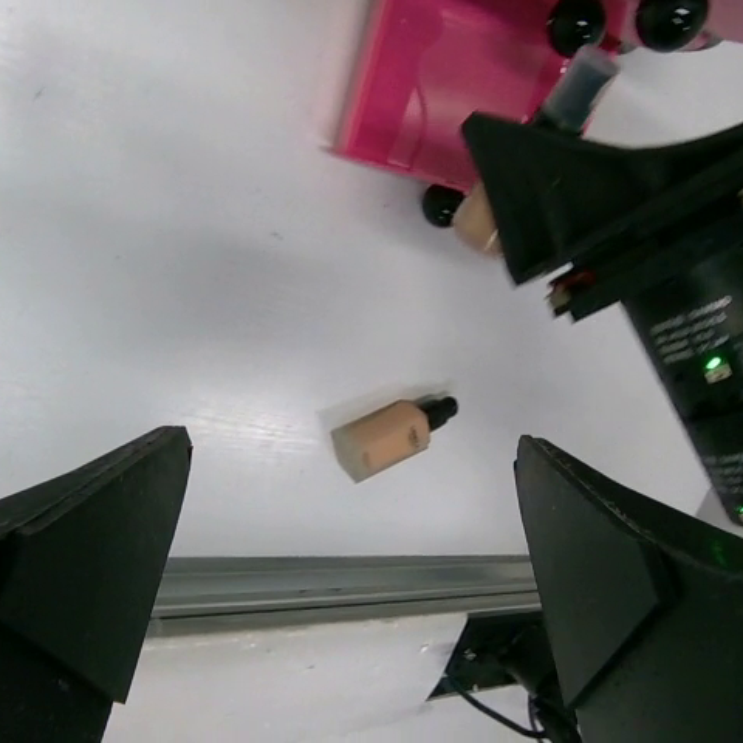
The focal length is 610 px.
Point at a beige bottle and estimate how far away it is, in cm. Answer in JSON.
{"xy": [392, 434], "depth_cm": 45.0}
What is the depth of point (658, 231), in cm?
21.8
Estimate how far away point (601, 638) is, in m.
0.09
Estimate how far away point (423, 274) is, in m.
0.44
